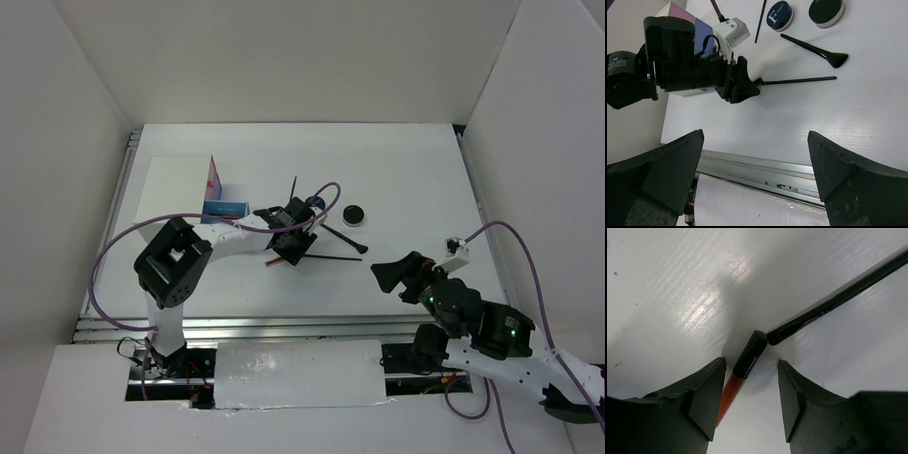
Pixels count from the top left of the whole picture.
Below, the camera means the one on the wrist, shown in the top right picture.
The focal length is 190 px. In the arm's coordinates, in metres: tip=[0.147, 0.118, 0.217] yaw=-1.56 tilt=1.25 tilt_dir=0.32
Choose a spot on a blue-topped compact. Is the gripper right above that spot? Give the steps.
Blue-topped compact: at (779, 13)
Spot straight below the gripper: (843, 148)
Offset right in the picture ≈ -0.099 m
Offset up in the picture ≈ 0.304 m
Picture right, in the arm's axes = (cos(yaw), sin(yaw)) = (cos(-1.56), sin(-1.56)) = (0.011, -1.000)
Picture up, in the arm's axes = (-sin(yaw), cos(yaw)) = (1.000, 0.011)
Move = offset right × picture right + offset up × picture up = -0.099 × (0.011, -1.000) + 0.304 × (1.000, 0.011) = (0.303, 0.102) m
Goal = tip + move = (0.147, 0.118) + (0.303, 0.102) = (0.450, 0.220) m
Length of the move = √(0.303² + 0.102²) = 0.320 m
Lined up (within 0.02 m)? 0.320 ≥ 0.02, so no
